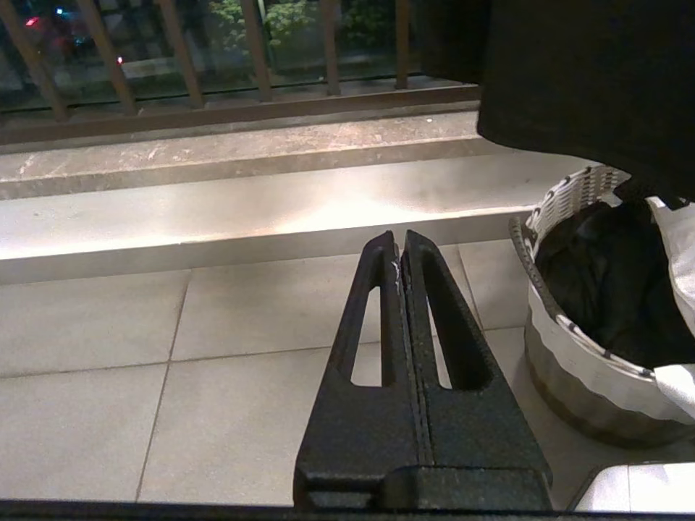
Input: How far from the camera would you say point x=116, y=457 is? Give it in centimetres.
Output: It's about 75.2 cm away.
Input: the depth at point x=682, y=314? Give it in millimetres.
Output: It's roughly 484 mm from the lens.
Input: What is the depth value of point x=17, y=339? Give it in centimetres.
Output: Maybe 92.4 cm.
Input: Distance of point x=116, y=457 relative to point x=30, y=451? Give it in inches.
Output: approx 5.8 in
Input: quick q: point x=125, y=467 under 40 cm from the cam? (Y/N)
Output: N
